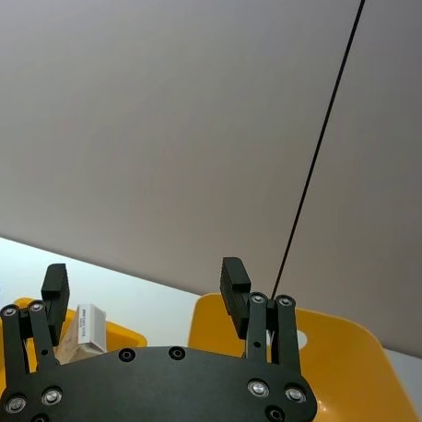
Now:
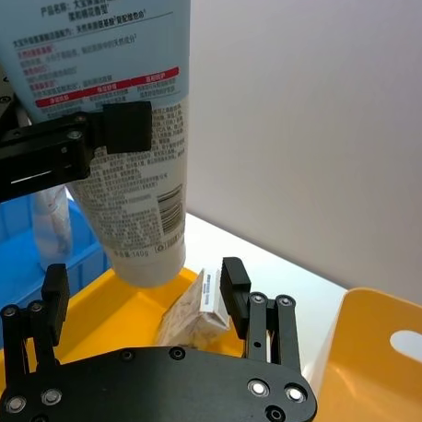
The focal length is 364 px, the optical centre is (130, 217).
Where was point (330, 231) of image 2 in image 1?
[185, 252]
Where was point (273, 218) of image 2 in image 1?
[139, 249]
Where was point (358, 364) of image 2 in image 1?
hidden
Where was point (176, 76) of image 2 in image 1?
moved
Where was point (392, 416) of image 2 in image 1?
hidden
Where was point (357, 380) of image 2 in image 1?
hidden
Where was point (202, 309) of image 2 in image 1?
[80, 341]
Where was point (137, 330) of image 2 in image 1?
hidden
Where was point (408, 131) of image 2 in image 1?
[220, 165]
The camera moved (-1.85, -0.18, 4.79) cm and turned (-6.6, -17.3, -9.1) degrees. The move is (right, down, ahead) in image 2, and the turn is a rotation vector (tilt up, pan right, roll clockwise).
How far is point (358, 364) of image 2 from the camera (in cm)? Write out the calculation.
Match in image 1: hidden, so can't triangulate
Depth ≈ 39.0 cm
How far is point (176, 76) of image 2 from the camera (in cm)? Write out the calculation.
Match in image 1: it moved, so can't triangulate
Depth ≈ 12.2 cm
